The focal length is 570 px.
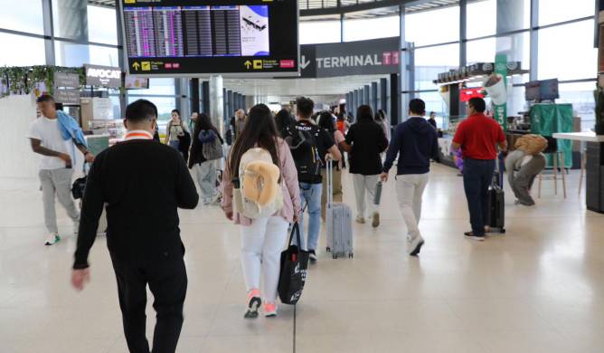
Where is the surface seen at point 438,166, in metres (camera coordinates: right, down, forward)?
(3.77, -0.29, 15.87)

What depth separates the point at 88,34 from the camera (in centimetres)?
2184

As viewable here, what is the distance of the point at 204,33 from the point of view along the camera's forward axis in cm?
778

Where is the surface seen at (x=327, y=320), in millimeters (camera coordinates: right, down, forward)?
(170, 953, 3783)

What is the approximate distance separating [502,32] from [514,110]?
2.91 metres

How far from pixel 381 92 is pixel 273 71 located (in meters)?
18.6

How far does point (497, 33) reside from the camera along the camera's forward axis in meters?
19.4

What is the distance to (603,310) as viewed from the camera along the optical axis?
3924mm

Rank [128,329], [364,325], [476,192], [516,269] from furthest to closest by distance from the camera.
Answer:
[476,192]
[516,269]
[364,325]
[128,329]

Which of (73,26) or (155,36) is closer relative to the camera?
(155,36)

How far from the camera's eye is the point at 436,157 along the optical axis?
19.0 feet

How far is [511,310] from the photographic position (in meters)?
3.94

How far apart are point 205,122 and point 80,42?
49.9 ft

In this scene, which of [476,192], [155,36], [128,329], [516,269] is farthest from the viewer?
[155,36]

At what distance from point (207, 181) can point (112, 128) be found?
7.40 m

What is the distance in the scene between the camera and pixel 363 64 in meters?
15.1

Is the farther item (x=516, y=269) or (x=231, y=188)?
(x=516, y=269)

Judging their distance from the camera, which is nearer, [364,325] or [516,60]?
[364,325]

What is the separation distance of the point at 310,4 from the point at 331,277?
22.4 metres

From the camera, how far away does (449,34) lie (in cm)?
2153

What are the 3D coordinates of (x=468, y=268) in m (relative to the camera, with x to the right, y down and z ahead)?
(1.48, 0.81, 5.09)

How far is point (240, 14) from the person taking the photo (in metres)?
7.72

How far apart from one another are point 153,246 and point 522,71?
39.1ft
